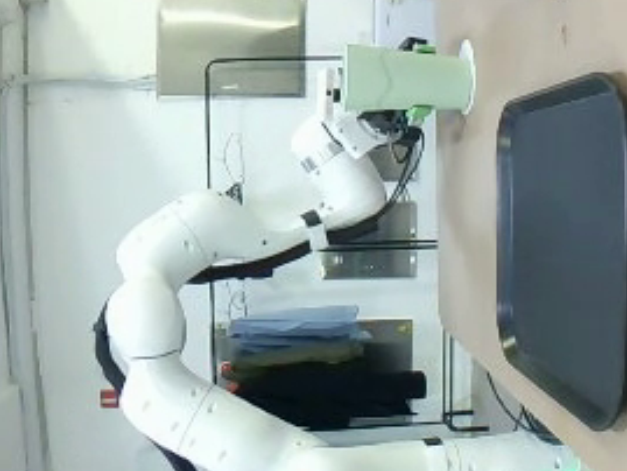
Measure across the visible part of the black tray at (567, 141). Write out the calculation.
Real span ≈ 26.3 cm
Edge pixels: (568, 82), (568, 409)
Apparent span = 409 - 82 = 327 px
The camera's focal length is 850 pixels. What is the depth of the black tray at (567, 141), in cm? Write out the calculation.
Distance from the camera = focal length × real span / apparent span = 850 × 26.3 / 327 = 68.4 cm
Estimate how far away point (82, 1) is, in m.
4.25
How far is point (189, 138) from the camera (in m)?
4.36
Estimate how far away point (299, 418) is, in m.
4.34
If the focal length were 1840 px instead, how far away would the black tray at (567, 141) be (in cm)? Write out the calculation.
Distance from the camera = focal length × real span / apparent span = 1840 × 26.3 / 327 = 148.0 cm
